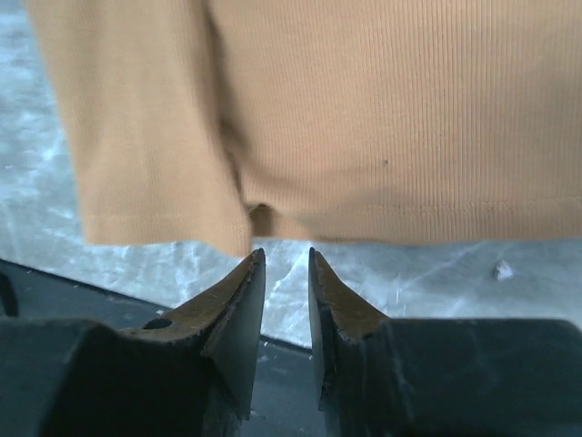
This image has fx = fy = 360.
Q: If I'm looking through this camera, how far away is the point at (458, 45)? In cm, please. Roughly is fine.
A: I'd say 13 cm.
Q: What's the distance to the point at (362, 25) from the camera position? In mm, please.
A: It's 134 mm away.
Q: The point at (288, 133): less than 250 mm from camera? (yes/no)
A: Yes
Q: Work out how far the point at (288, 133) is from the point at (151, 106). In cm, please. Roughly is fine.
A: Looks like 7 cm.
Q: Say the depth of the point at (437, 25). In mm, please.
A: 126 mm or so.
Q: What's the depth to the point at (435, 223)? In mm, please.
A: It's roughly 155 mm from the lens.
